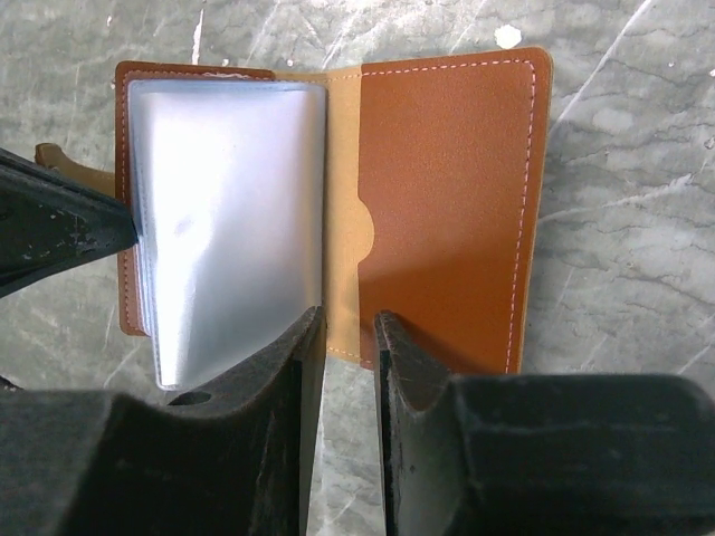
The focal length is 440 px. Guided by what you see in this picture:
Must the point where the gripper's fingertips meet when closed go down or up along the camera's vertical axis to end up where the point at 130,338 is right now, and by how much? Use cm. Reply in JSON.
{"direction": "down", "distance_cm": 2.0}

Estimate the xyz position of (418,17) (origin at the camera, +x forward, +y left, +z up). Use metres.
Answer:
(0.141, -0.017, 0.080)

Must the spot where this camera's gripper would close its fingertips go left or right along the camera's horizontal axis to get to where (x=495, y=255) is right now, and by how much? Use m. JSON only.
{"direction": "right", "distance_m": 0.039}

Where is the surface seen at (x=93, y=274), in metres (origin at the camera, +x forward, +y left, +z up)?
(0.220, 0.137, -0.005)

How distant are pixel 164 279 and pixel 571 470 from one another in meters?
0.142

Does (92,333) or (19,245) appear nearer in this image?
(19,245)

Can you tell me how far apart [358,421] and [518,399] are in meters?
0.155

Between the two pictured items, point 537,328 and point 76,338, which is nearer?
point 537,328

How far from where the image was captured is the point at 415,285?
0.138m

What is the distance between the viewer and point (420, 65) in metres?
0.122

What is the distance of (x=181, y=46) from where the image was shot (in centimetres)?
17.5

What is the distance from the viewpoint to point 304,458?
0.374 ft

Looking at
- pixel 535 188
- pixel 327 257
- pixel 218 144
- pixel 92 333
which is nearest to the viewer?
pixel 535 188

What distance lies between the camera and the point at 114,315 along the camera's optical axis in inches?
8.62

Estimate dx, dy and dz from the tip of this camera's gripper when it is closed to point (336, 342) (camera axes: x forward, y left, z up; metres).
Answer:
(0.018, 0.008, -0.013)

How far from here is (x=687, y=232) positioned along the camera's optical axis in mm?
125

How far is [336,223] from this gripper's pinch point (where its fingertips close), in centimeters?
3.2

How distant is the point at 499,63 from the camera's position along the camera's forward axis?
10.8 centimetres

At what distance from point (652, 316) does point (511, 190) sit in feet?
0.207

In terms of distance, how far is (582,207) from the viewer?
0.438 ft

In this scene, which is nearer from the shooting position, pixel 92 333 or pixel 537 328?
pixel 537 328

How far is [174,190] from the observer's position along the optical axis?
14.1 cm

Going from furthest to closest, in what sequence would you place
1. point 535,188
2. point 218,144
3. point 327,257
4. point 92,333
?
1. point 92,333
2. point 327,257
3. point 218,144
4. point 535,188

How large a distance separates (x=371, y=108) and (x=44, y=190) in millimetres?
101

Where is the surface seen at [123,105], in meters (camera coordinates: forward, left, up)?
(0.153, 0.085, 0.056)

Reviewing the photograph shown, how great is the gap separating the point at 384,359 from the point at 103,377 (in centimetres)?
19.9

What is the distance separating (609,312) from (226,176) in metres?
0.129
